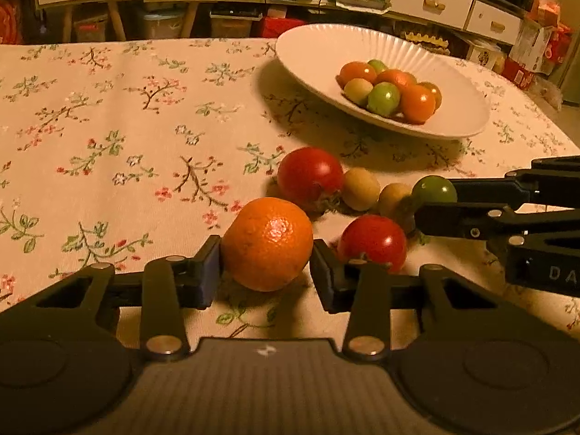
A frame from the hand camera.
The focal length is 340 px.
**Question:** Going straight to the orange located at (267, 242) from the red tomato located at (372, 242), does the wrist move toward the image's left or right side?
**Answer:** Left

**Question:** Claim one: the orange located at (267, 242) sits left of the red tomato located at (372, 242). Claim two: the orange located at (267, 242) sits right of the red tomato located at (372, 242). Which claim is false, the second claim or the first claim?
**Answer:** The second claim

